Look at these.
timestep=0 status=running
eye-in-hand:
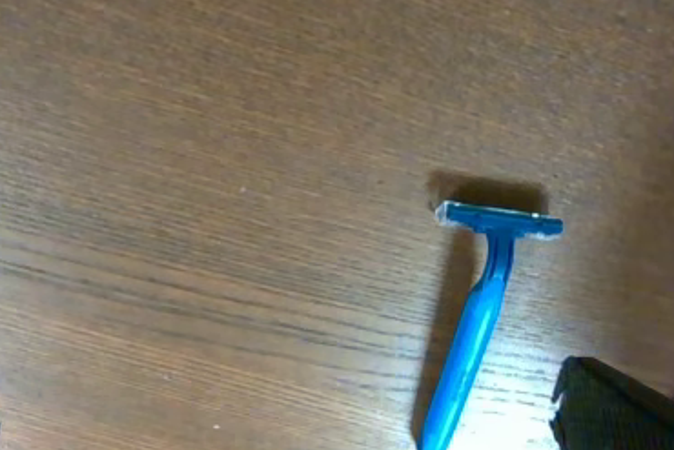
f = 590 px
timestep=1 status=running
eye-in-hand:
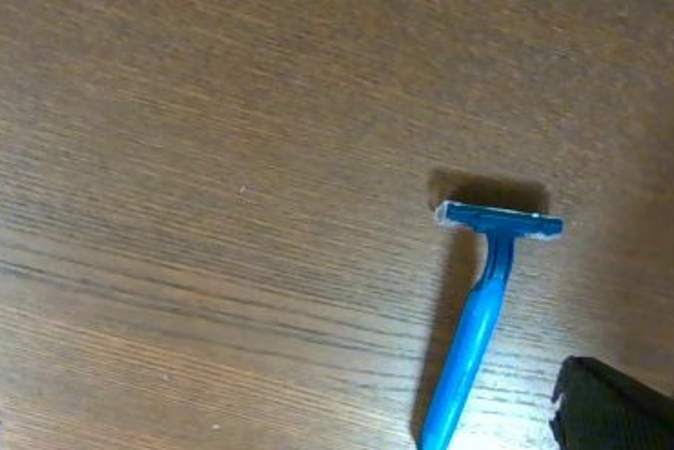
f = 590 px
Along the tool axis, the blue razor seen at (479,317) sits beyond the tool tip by 98 mm.
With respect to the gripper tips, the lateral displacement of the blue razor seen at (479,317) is 72 mm to the right.
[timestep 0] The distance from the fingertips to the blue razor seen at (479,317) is 137 mm.
